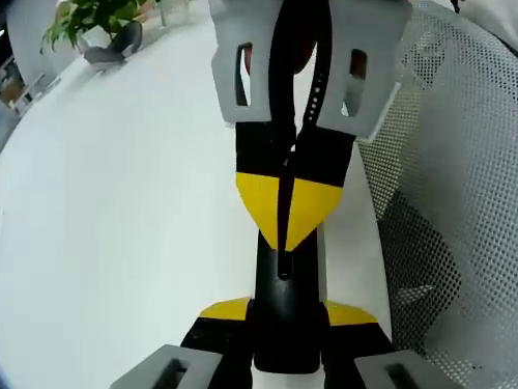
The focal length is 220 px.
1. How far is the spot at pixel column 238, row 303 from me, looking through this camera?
10.0 centimetres.
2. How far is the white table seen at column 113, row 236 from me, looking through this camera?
16.5 centimetres.
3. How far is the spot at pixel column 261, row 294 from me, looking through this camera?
12.0 centimetres.
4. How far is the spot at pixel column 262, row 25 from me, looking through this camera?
7.1 centimetres.
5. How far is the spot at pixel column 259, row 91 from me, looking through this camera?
8.7 centimetres.
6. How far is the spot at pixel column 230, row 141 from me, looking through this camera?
20.7 centimetres.
